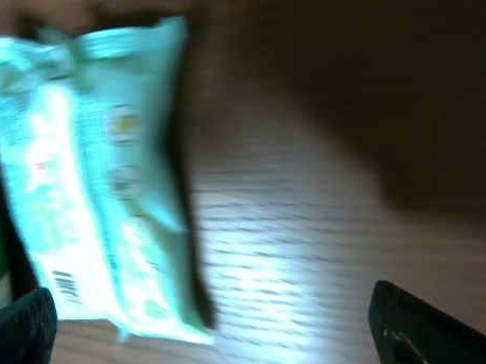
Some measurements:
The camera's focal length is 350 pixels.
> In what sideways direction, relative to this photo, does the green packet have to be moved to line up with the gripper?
Right
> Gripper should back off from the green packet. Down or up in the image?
Down
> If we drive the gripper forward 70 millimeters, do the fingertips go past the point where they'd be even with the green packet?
Yep
